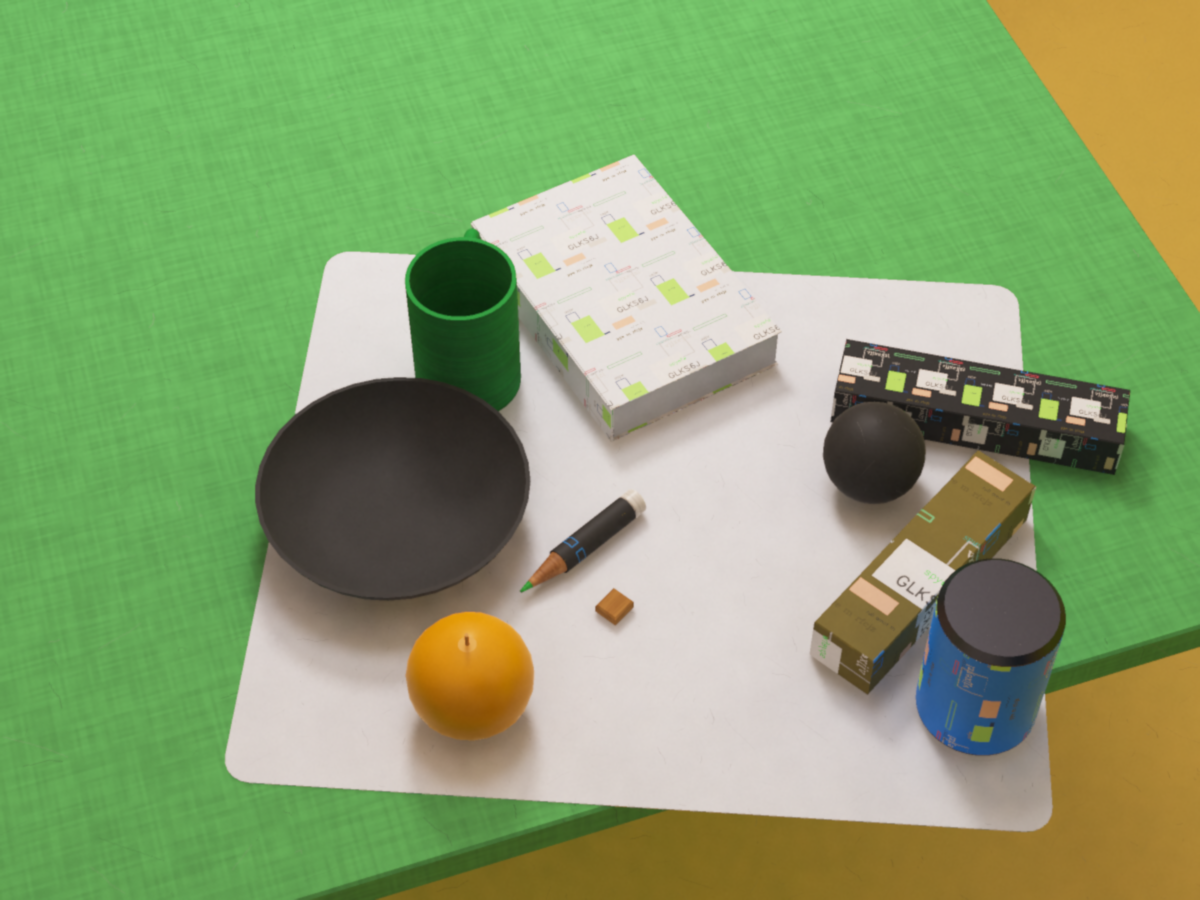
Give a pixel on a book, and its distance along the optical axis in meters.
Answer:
(629, 297), 1.447 meters

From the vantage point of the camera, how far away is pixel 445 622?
1250 mm

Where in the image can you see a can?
(989, 655)

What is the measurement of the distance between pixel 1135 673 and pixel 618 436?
89.5cm

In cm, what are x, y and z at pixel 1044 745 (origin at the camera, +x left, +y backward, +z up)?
(-27.0, -127.3, -17.9)

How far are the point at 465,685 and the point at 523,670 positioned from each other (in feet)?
0.127

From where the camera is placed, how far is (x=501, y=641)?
124.0 centimetres

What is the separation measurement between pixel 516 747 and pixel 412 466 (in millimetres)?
223

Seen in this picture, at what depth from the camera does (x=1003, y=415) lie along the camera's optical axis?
54.52 inches

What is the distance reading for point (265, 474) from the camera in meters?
1.351

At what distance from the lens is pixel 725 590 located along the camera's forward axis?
1342 mm

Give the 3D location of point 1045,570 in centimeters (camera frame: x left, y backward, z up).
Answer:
(-28.7, -135.2, -7.8)

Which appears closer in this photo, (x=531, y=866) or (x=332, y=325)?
(x=332, y=325)

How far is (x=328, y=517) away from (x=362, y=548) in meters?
0.034

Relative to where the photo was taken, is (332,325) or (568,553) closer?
(568,553)

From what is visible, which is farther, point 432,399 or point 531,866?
point 531,866

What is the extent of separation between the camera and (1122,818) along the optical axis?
78.91 inches

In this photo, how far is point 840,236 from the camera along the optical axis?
1532 millimetres

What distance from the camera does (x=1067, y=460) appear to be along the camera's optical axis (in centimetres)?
139.6
